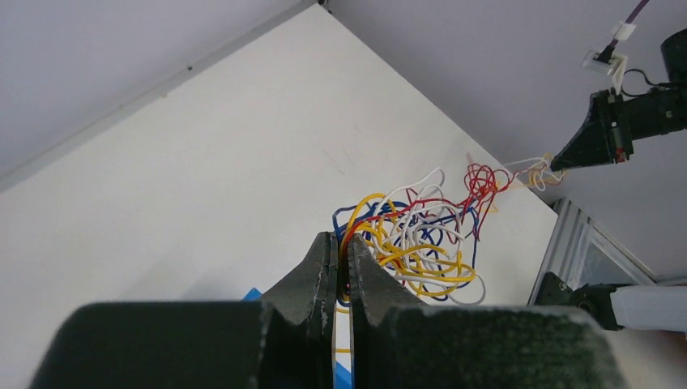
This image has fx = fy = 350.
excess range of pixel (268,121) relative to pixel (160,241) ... 0.130 m.
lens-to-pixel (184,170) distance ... 0.511 m.
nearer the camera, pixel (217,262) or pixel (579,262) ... Pixel (217,262).
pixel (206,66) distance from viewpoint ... 0.592 m.
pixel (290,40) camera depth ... 0.679 m.
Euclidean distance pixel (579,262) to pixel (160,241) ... 0.790 m.
